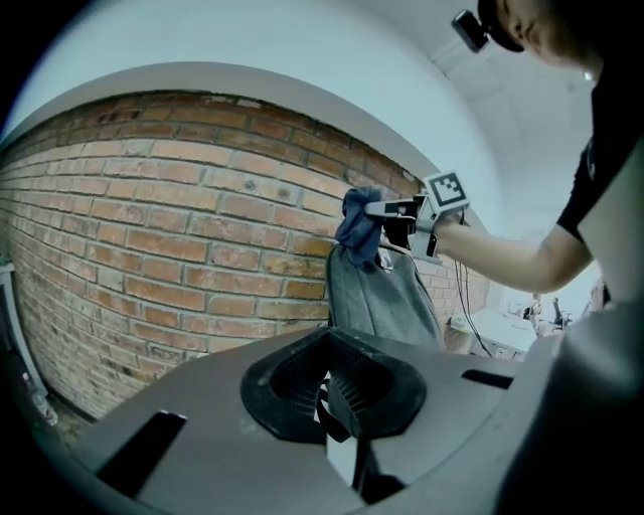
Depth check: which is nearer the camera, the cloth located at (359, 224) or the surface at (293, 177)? cloth located at (359, 224)
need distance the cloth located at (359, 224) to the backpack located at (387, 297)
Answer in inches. 6.4
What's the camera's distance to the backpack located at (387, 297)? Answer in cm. 29.4
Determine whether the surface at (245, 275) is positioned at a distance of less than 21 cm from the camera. no
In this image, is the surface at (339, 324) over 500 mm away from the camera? no
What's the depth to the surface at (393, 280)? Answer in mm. 349
